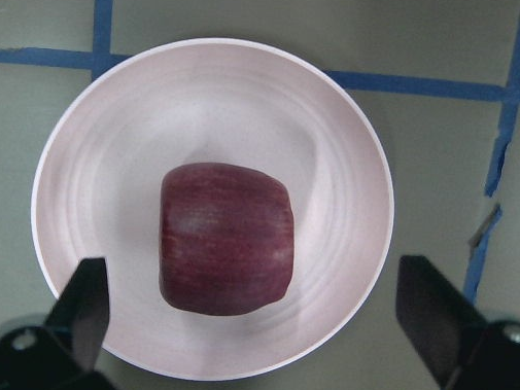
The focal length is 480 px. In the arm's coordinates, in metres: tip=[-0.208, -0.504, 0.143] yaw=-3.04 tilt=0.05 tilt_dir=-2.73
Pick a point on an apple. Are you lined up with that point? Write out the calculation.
Apple: at (227, 240)
Going straight down, the gripper lands at: (239, 220)
Error right in the image: about -0.006 m
Error up in the image: about -0.007 m
Image right, in the arm's axes = (cos(yaw), sin(yaw)) = (cos(-3.04), sin(-3.04)) = (-0.995, -0.101)
Image up, in the arm's axes = (-sin(yaw), cos(yaw)) = (0.101, -0.995)
Move = error right * image right + error up * image up = -0.006 * (-0.995, -0.101) + (-0.007) * (0.101, -0.995) = (0.005, 0.008) m
New position = tip + move = (-0.208, -0.504) + (0.005, 0.008) = (-0.203, -0.496) m
Distance to move = sqrt(0.005^2 + 0.008^2) = 0.009 m
Lined up (within 0.02 m)? 0.009 < 0.02, so yes
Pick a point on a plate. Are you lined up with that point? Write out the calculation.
Plate: at (234, 101)
Going straight down, the gripper lands at: (239, 220)
Error right in the image: about 0.003 m
Error up in the image: about 0.047 m
Image right, in the arm's axes = (cos(yaw), sin(yaw)) = (cos(-3.04), sin(-3.04)) = (-0.995, -0.101)
Image up, in the arm's axes = (-sin(yaw), cos(yaw)) = (0.101, -0.995)
Move = error right * image right + error up * image up = 0.003 * (-0.995, -0.101) + 0.047 * (0.101, -0.995) = (0.002, -0.047) m
New position = tip + move = (-0.208, -0.504) + (0.002, -0.047) = (-0.206, -0.551) m
Distance to move = sqrt(0.002^2 + (-0.047)^2) = 0.047 m
Lined up (within 0.02 m)? 0.047 >= 0.02, so no
